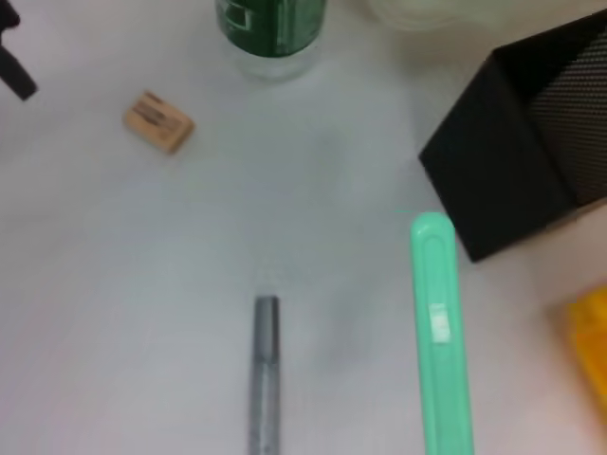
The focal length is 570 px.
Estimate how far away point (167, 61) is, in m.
0.342
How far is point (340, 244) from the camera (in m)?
0.320
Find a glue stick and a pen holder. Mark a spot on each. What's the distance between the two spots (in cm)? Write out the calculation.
Glue stick: at (265, 374), depth ≈ 29.3 cm
Pen holder: at (531, 143), depth ≈ 22.6 cm
Gap in the image plane ≈ 15.4 cm
Depth gap = 29.3 - 22.6 = 6.7 cm
Total distance = √(gap in the image plane² + depth gap²) = √(15.4² + 6.7²) = 16.8 cm
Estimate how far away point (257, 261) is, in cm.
31.4
